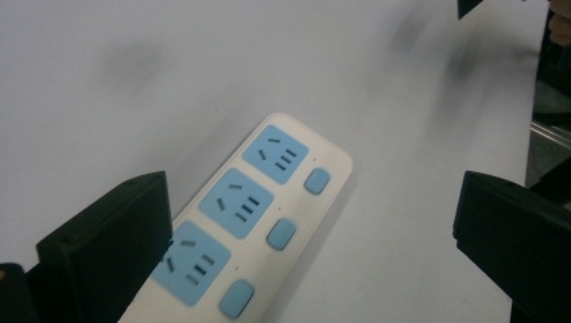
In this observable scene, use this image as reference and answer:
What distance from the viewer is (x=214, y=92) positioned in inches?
9.55

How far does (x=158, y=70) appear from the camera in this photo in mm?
245

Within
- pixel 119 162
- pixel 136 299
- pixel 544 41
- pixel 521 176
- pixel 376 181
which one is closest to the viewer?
pixel 136 299

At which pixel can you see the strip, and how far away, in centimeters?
(236, 222), 16.8 centimeters

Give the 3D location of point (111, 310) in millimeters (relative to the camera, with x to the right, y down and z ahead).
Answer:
(-39, 33, 65)

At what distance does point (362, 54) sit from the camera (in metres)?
0.287

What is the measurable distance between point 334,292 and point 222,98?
168 millimetres

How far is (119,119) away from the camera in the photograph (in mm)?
220

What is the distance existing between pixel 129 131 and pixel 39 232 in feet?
0.277

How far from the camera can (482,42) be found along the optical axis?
0.324 m

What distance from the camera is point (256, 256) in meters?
0.162

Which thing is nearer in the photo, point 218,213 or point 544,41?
point 218,213

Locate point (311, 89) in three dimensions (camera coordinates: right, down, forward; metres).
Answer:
(0.024, -0.063, 0.258)

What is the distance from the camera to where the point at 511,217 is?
0.070m

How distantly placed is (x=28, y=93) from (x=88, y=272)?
23.5 centimetres

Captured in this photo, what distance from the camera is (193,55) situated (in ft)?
0.845

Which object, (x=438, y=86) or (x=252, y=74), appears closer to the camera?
(x=252, y=74)

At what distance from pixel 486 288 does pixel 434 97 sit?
6.54 inches
